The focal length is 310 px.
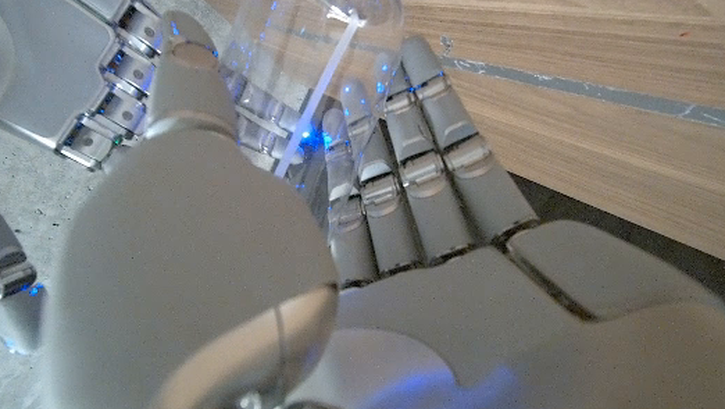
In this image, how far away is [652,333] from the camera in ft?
0.170

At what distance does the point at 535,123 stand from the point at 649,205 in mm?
158

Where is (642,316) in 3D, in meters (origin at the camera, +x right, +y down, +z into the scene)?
(0.048, 0.017, 0.054)

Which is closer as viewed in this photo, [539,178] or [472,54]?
[472,54]

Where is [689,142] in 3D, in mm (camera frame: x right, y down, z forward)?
(249, -44, 241)

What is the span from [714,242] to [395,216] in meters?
0.443

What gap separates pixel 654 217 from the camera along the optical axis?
375mm

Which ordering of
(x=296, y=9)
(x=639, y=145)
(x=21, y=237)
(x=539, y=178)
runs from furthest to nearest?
(x=21, y=237) → (x=539, y=178) → (x=639, y=145) → (x=296, y=9)

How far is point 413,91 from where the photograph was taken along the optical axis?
124mm

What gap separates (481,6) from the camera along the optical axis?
23.7cm

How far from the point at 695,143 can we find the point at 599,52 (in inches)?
4.22

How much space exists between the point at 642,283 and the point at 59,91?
0.226 meters

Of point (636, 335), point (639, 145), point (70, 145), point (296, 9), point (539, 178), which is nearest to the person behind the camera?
point (636, 335)

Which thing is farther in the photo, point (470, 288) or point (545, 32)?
point (545, 32)

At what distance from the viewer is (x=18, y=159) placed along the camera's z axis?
0.584 meters

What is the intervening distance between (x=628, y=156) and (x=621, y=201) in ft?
0.370

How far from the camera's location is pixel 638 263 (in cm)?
6.2

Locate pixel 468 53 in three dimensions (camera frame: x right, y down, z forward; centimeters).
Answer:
(10.3, -13.5, 30.0)

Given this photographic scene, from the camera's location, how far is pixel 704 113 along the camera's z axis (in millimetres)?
211

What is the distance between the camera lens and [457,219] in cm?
10.0

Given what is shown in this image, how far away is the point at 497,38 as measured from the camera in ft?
0.843

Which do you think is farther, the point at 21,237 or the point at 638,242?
the point at 21,237

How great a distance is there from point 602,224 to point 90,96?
1.836 feet
